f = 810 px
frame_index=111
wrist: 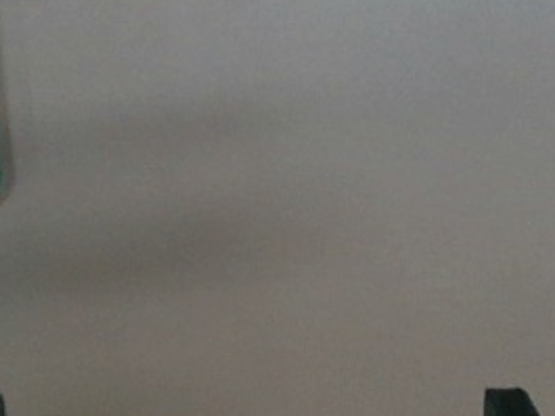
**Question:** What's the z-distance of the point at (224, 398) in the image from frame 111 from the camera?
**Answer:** 69.2 centimeters

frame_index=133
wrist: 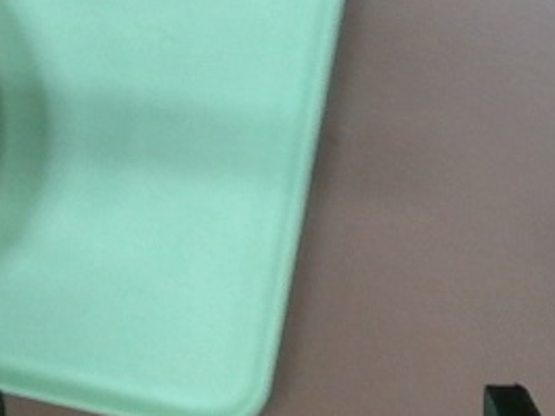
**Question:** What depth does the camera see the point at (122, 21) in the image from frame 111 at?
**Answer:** 61.5 centimeters

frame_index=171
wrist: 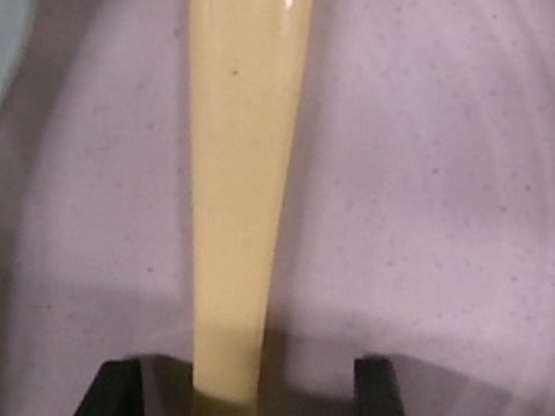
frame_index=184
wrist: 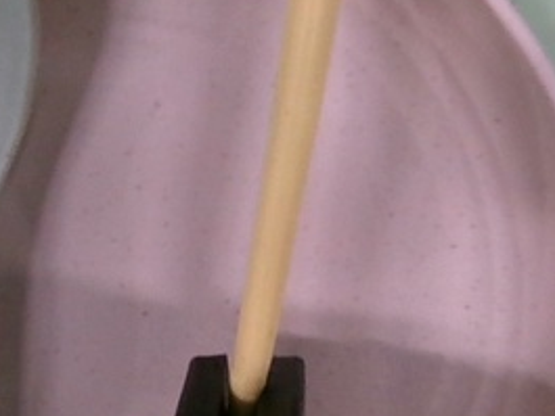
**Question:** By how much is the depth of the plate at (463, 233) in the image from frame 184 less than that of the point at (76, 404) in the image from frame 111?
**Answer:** 52.6 centimeters

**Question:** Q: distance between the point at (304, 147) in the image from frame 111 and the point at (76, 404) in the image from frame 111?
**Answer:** 28.7 centimeters

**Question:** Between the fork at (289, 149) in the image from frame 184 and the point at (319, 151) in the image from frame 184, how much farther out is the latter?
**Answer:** 3.6 centimeters

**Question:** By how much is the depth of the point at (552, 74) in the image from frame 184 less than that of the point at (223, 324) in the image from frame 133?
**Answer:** 23.8 centimeters

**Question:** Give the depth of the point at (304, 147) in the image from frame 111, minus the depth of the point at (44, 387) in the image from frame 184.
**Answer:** 44.7 centimeters

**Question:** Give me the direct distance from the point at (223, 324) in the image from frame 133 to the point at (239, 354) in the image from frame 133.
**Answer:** 1.7 centimeters

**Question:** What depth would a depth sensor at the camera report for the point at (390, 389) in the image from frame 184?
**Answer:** 18.1 centimeters

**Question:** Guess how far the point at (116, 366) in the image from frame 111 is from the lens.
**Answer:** 68.8 centimeters

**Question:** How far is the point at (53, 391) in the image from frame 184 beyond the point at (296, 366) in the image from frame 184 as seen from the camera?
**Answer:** 2.8 centimeters

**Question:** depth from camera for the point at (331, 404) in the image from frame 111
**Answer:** 69.0 centimeters

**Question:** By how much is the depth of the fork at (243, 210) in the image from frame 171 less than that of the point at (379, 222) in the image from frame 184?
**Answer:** 2.7 centimeters

